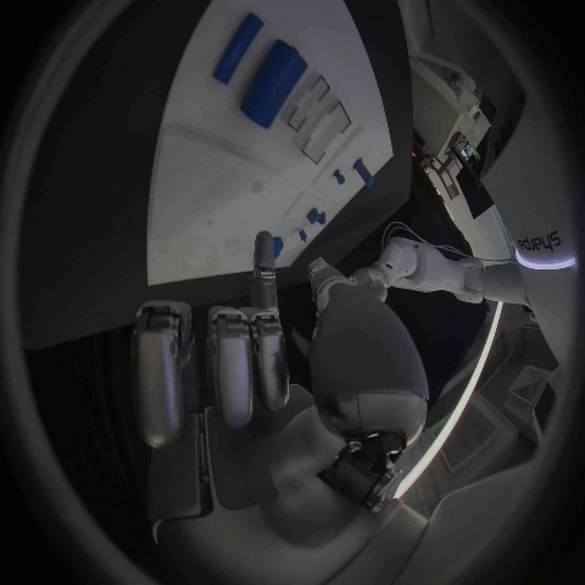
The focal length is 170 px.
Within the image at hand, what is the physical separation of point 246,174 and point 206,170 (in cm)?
4.9

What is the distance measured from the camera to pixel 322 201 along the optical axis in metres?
0.306

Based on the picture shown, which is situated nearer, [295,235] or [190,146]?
[190,146]

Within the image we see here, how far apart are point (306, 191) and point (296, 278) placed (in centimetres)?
38.6

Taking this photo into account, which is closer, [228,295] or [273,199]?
[273,199]

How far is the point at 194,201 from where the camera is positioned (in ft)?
0.519

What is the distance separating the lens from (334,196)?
31.3cm

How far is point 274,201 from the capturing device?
246 millimetres

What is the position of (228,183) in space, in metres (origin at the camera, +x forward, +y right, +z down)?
(0.167, -0.070, -0.101)

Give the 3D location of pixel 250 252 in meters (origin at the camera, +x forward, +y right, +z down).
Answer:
(0.336, -0.080, -0.066)

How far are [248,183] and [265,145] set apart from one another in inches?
1.68

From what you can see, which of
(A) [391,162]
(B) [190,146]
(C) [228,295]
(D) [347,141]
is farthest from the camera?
(C) [228,295]

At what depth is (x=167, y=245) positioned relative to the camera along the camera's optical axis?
0.636ft

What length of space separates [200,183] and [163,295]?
227mm

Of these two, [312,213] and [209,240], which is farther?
[312,213]

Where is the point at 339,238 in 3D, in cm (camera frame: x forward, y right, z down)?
(53.2, 17.3, -14.6)

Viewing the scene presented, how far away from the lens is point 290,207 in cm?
28.1

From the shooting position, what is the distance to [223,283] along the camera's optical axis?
37.8 centimetres

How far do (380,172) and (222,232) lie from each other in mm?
366

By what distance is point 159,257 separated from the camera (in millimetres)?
199

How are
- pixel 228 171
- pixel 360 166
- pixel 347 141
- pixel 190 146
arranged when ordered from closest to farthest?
pixel 190 146, pixel 228 171, pixel 347 141, pixel 360 166

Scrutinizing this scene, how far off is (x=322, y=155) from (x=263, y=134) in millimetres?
83

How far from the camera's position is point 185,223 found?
0.566 feet
